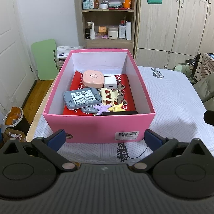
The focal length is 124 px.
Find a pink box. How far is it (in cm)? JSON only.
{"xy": [99, 125], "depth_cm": 22.5}
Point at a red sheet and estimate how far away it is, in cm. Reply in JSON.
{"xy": [127, 92], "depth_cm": 39.5}
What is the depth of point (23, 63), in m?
1.27
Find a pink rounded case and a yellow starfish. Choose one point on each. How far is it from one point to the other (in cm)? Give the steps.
Pink rounded case: pixel (93, 78), depth ≈ 40.5 cm
Yellow starfish: pixel (117, 108), depth ≈ 33.7 cm
Offset across the image ≈ 11.7 cm
Depth offset = 40.5 - 33.7 = 6.8 cm
Total distance = √(offset across the image² + depth offset²) = √(11.7² + 6.8²) = 13.5 cm
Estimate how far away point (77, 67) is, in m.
0.45
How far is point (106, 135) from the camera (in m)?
0.25
